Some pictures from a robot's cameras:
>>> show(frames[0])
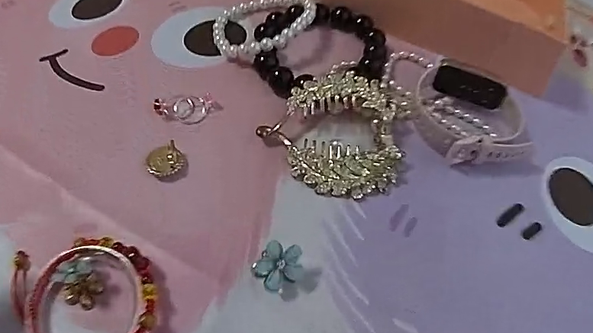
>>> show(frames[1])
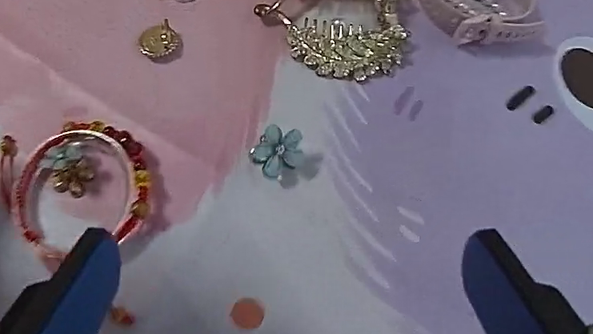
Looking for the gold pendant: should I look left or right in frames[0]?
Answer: left
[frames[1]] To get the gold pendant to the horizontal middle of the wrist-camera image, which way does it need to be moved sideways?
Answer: right
